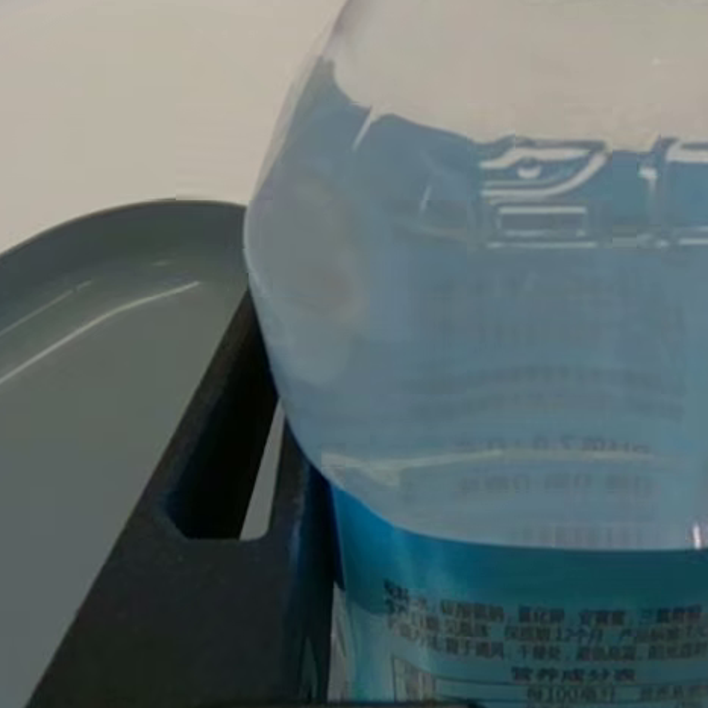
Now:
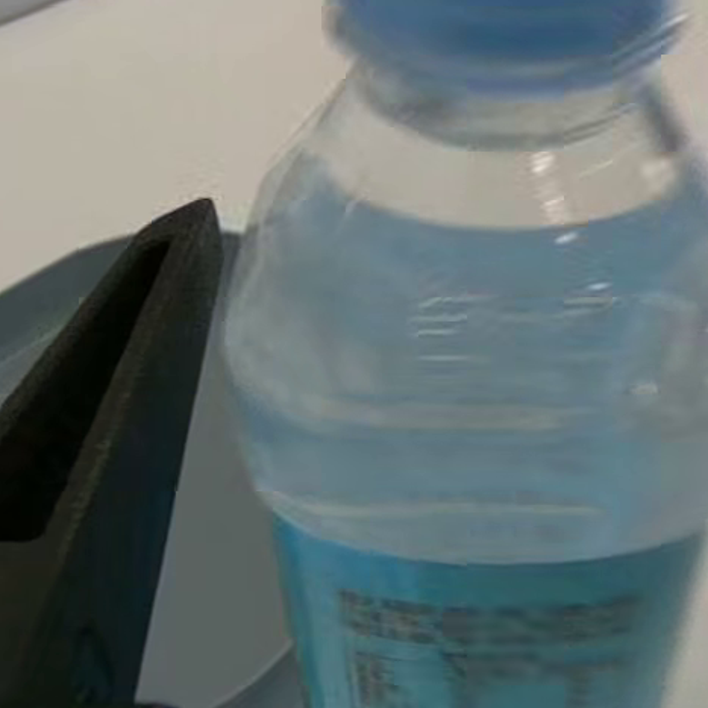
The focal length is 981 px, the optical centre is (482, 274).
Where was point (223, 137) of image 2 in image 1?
[225, 109]
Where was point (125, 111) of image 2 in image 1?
[121, 81]
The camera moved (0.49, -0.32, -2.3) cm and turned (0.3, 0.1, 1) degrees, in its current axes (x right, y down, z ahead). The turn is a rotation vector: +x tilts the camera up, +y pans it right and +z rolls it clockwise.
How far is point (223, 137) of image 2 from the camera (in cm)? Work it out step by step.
In image 1: (225, 109)
Lens distortion: small
Without the rotation = (225, 109) rotated by (-0.3, -0.1, -1) degrees = (221, 119)
Shift in y = 119 - 137 = -18 px
Pixels from centre = 119 - 274 = -155 px
Depth = (focal length × move down - pixels from centre × move ahead) / shift = (981 × (-0.32) - (-155) × (-2.3)) / (-18) = (-313.92 - 356.5) / (-18) = -670.42 / (-18) = 37.2 cm
